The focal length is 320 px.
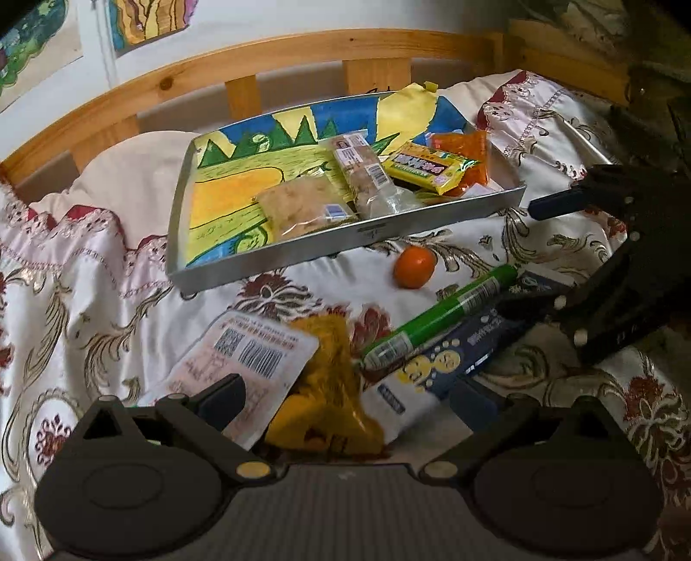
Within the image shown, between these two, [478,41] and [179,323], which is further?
[478,41]

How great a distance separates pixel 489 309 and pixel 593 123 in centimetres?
36.1

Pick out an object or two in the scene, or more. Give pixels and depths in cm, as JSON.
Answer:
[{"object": "floral quilt", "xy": [108, 276], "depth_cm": 25.4}, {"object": "gold foil pouch", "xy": [328, 388], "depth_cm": 18.8}, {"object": "grey metal tray", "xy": [345, 241], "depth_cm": 27.0}, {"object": "white barcode-labelled pouch", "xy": [242, 362], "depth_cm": 20.6}]

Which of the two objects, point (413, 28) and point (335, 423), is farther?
point (413, 28)

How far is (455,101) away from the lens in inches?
15.79

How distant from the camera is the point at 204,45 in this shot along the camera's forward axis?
13.50 inches

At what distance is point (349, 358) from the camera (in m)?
0.215

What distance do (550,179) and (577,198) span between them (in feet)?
0.399

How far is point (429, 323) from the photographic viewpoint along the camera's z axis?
0.695 feet

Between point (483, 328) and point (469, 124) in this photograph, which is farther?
point (469, 124)

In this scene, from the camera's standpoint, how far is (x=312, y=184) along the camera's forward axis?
0.301 m

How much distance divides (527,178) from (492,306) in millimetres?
191

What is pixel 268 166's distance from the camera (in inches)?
14.20

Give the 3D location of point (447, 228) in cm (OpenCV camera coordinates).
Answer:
(8.9, -6.4, 27.1)

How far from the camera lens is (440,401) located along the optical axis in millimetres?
172

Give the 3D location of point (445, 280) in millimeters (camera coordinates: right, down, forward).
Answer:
(78, -16, 250)

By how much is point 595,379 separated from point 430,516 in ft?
0.587

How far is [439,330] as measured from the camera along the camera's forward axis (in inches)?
8.35
